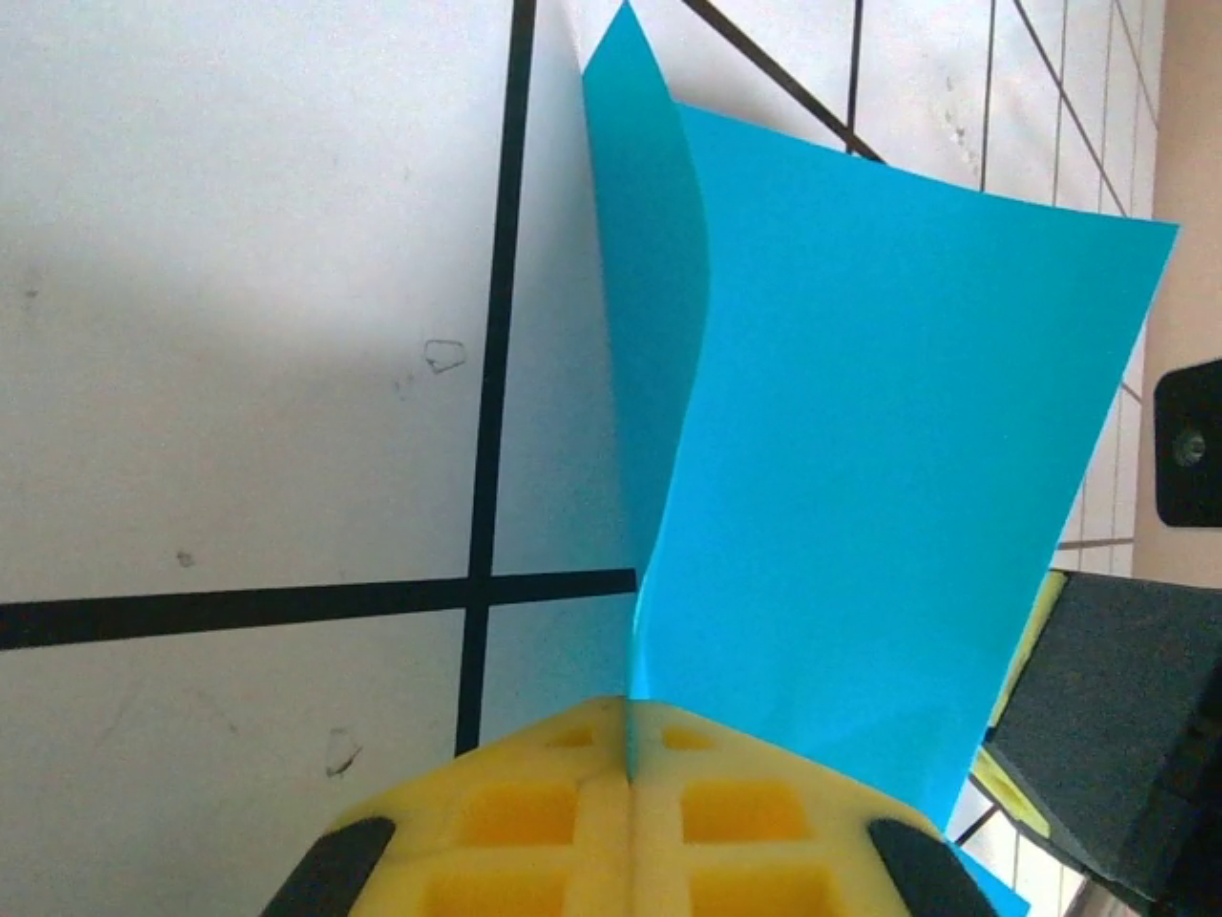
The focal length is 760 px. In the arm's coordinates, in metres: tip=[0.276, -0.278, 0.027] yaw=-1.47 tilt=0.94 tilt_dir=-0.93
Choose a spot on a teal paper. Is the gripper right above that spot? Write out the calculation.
Teal paper: at (867, 354)
Where the gripper would land: (517, 704)
Gap right in the picture: about 0.065 m
Gap up in the picture: about 0.053 m
Picture right, in the arm's axes = (cos(yaw), sin(yaw)) = (cos(-1.47), sin(-1.47)) = (0.101, -0.995)
Picture up, in the arm's axes = (-sin(yaw), cos(yaw)) = (0.995, 0.101)
Move = gap right * picture right + gap up * picture up = 0.065 * (0.101, -0.995) + 0.053 * (0.995, 0.101) = (0.059, -0.059) m
Goal = tip + move = (0.276, -0.278) + (0.059, -0.059) = (0.335, -0.337) m
Length of the move = sqrt(0.059^2 + (-0.059)^2) = 0.083 m
Lined up (within 0.02 m)? 0.083 >= 0.02, so no
